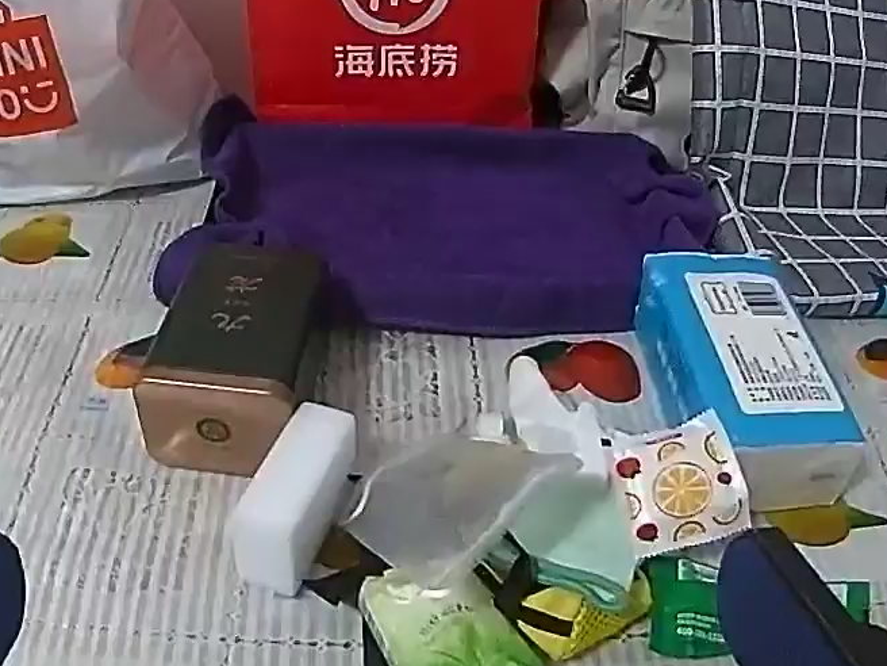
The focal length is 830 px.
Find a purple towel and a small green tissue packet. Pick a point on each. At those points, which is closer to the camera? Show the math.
Purple towel: at (436, 226), depth ≈ 60.1 cm
Small green tissue packet: at (457, 659), depth ≈ 31.0 cm
Depths: 31.0 < 60.1
Answer: small green tissue packet
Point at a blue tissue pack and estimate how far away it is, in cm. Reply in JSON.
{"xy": [728, 348], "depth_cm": 41.9}
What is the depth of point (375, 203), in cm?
62.6
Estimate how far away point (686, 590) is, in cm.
34.7
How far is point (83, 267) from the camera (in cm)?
56.6
